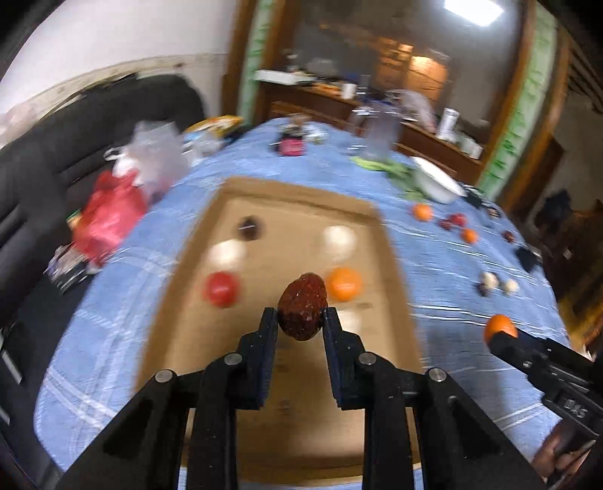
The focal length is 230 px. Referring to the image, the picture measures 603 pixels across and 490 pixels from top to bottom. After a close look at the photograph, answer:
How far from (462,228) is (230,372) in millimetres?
509

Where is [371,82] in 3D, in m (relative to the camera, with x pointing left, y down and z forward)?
(-0.365, -0.881, 0.909)

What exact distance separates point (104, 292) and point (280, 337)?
17.3 centimetres

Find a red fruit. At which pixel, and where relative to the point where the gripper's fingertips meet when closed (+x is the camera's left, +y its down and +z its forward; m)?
[221, 289], offset (0.063, -0.006, 0.046)

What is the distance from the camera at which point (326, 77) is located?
1002mm

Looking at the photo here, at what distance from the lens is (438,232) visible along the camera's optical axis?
371mm

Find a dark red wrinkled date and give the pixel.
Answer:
[302, 306]

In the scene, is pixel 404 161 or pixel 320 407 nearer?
pixel 320 407

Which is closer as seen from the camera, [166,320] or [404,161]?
[166,320]

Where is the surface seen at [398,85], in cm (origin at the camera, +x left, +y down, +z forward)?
(-49.1, -84.3, 85.9)

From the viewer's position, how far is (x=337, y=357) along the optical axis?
80mm

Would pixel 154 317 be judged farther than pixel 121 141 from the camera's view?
No

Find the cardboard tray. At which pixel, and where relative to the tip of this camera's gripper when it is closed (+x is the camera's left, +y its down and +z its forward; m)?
(181,313), offset (0.102, 0.016, 0.045)

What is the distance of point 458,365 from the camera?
192 mm

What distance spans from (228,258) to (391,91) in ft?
3.885

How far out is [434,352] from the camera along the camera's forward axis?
20.1 centimetres

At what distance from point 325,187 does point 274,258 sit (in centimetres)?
17.7

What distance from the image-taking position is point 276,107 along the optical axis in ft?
3.476

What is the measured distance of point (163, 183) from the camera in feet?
1.942

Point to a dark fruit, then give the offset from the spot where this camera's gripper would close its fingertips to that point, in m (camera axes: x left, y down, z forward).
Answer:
(250, 227), offset (0.054, -0.063, 0.111)

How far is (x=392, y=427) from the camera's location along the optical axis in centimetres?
4.6
